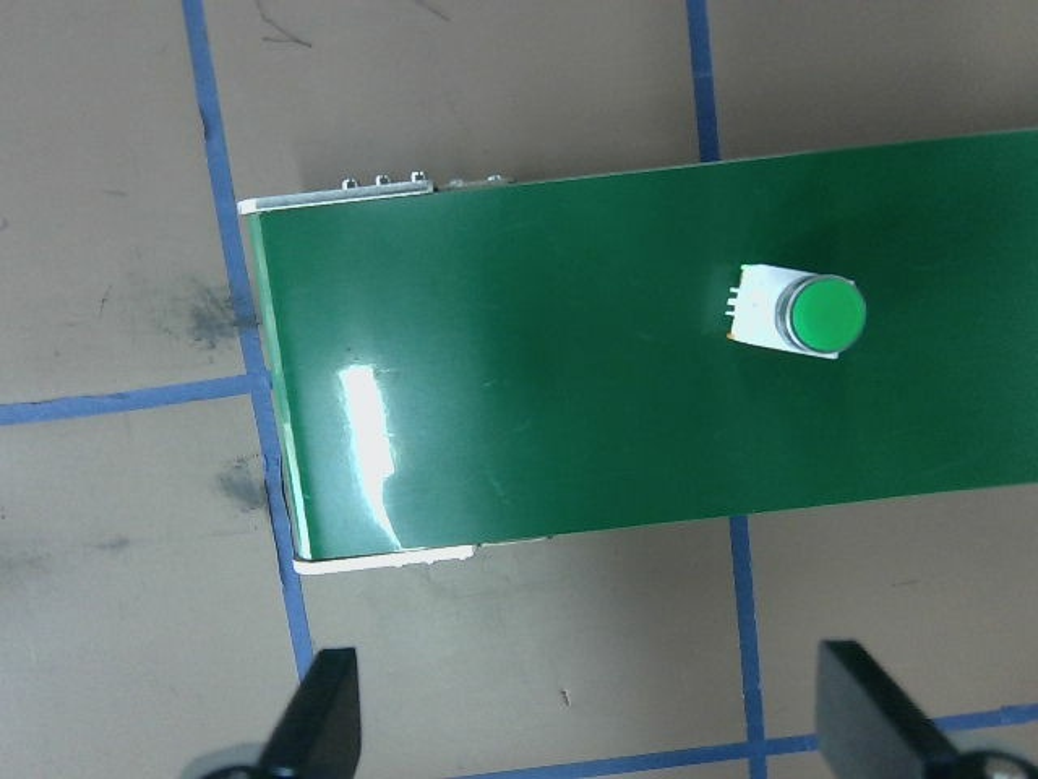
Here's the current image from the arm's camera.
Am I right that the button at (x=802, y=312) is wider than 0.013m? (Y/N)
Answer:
Y
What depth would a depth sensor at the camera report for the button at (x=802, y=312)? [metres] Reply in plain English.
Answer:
About 0.268m.
